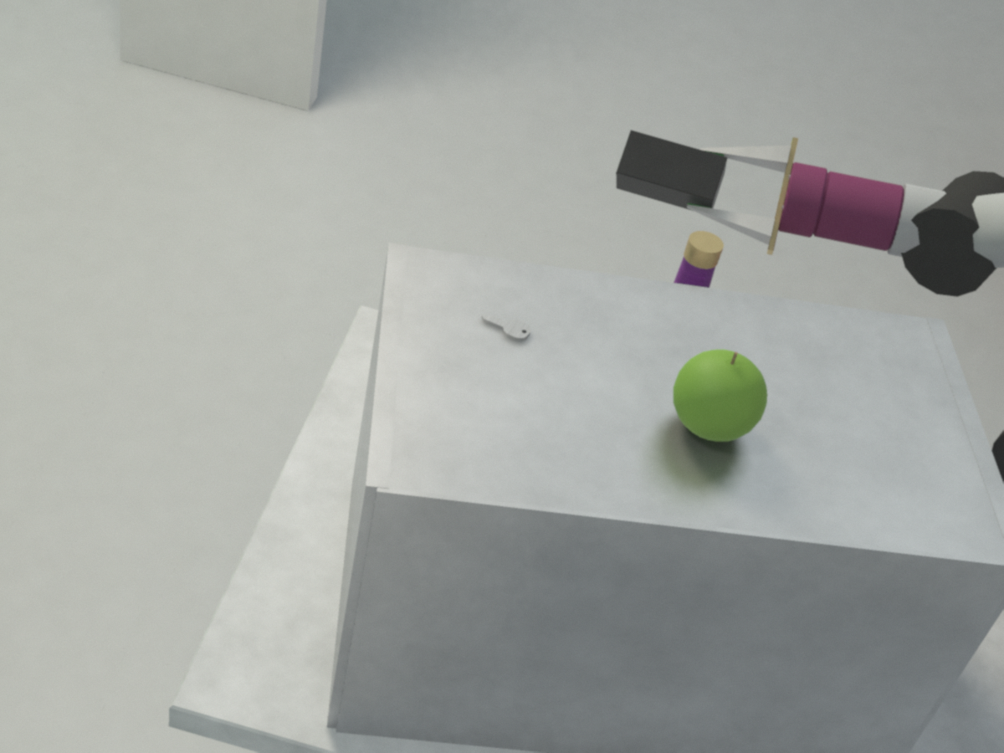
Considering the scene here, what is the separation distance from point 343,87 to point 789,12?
1.447 metres

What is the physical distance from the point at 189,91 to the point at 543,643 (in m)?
2.457

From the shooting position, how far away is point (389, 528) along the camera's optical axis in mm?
960

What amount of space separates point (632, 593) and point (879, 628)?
0.188m

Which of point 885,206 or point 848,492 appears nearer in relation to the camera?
point 848,492

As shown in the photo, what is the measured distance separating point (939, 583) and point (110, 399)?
1780 millimetres

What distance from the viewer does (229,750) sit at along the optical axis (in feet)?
6.593

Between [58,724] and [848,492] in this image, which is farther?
[58,724]

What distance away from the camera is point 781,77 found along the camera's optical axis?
12.391 ft

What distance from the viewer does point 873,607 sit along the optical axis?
1.018 metres

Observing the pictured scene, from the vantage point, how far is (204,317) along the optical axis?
2673 millimetres

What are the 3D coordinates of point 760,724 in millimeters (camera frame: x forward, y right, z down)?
(1117, 204, 276)

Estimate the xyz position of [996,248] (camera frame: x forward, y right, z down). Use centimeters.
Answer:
(135.7, 47.5, -12.3)

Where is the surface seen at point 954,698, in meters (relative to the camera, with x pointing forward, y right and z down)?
(1.259, 0.403, 0.287)

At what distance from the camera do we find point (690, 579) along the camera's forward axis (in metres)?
0.997

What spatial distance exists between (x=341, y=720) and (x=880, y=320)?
547 mm

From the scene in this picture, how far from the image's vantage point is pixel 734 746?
1.138 meters

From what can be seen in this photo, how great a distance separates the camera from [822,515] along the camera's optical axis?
992 millimetres

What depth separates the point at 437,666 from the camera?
106.5cm

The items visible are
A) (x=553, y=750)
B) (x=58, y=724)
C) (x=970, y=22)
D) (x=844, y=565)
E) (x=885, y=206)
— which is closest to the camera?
(x=844, y=565)

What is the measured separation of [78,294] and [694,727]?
1861mm

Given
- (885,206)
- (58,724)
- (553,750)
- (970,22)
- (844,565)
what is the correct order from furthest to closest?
(970,22), (58,724), (885,206), (553,750), (844,565)
